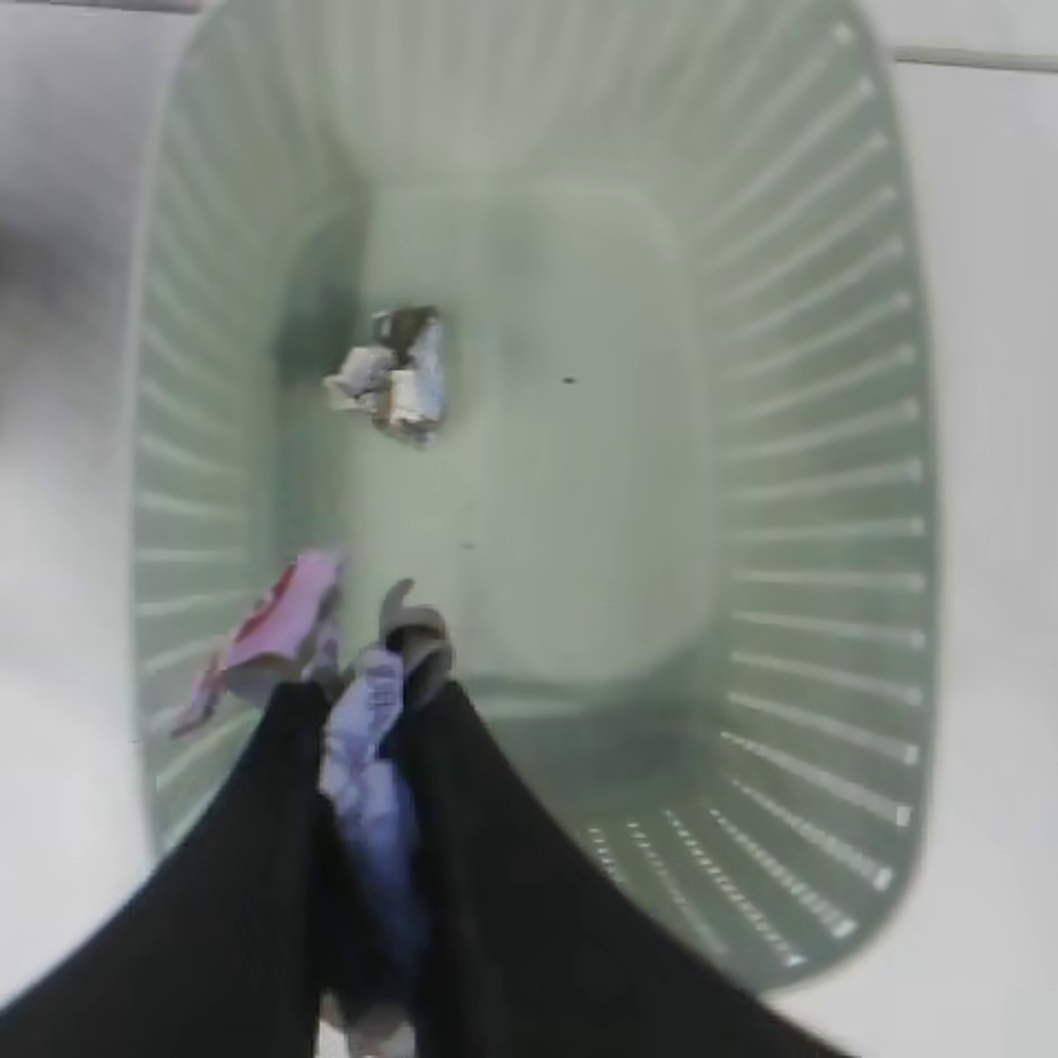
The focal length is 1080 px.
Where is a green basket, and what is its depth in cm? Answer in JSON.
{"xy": [810, 554], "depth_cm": 25.7}
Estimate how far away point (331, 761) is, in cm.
10.1
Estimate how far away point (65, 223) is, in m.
0.311
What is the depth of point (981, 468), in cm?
30.0
